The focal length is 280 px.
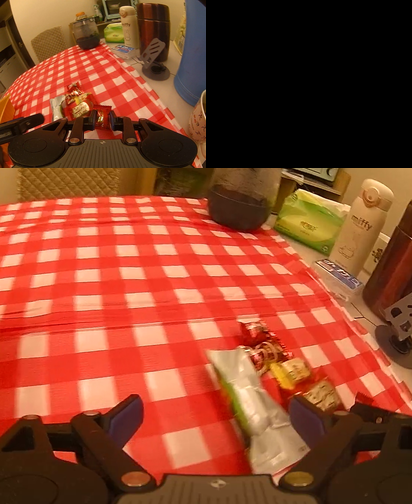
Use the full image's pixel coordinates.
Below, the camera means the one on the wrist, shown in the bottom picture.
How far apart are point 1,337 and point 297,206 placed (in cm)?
55.7

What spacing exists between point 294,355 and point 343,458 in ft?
0.718

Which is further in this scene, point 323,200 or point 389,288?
point 323,200

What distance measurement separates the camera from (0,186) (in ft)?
3.015

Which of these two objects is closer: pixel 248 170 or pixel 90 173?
pixel 248 170

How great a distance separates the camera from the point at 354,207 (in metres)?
0.392

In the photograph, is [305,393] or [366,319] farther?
[366,319]

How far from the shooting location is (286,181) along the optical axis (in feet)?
3.400

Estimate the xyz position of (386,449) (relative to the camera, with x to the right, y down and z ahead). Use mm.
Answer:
(53, 34, 64)

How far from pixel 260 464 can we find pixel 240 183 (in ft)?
1.427

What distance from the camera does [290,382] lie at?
9.59 inches

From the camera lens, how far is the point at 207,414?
0.213m

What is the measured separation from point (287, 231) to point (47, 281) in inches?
18.07

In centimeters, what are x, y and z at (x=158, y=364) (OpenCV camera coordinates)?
(-4.1, 2.4, 23.8)

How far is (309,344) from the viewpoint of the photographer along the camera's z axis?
0.300 m

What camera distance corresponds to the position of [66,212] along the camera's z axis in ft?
1.387

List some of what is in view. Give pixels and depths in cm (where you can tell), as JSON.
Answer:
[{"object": "long silver-and-green packet", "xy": [255, 405], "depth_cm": 20.1}, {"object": "dark glass jar", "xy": [244, 191]}, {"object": "red-checked tablecloth", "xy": [114, 281], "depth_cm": 30.6}]

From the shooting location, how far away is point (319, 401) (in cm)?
21.0
